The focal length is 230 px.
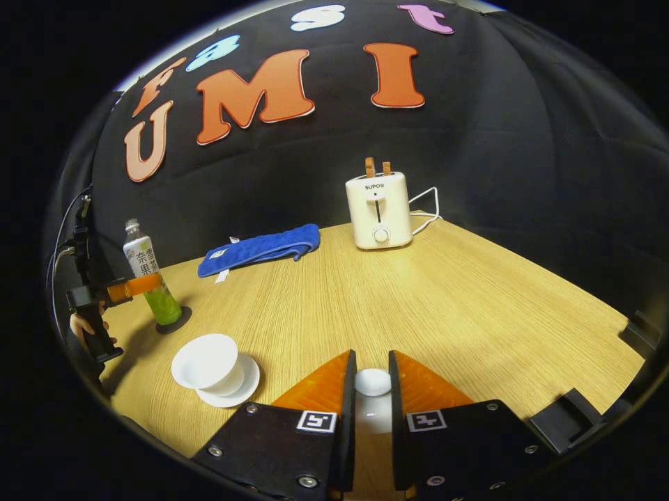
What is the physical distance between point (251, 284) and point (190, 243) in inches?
19.34

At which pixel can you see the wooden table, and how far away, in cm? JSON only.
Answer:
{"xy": [450, 298], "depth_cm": 26.5}

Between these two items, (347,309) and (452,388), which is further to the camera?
(347,309)

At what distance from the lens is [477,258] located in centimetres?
35.2

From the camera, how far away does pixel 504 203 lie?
0.579 meters

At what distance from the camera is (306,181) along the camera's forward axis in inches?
27.05

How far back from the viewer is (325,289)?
378mm

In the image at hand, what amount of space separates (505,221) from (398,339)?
2.220ft

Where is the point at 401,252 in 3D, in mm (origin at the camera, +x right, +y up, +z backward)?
(143, -6, -461)

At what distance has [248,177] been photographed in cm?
66.0

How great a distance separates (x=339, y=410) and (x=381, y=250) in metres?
0.446

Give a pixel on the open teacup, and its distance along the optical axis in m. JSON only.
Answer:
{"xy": [205, 363], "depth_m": 0.155}

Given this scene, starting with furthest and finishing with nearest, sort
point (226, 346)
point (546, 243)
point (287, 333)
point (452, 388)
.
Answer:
point (546, 243) > point (287, 333) > point (226, 346) > point (452, 388)

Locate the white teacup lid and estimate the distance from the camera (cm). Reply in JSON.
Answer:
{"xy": [372, 382], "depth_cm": 11.0}

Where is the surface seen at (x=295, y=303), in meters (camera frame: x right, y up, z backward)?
(-0.066, -0.097, -0.352)

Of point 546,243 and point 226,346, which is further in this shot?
point 546,243

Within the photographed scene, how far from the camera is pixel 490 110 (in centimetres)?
47.3

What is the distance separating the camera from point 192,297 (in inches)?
17.66

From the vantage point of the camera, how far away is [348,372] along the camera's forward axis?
0.112m

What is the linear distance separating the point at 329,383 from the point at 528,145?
0.853 meters
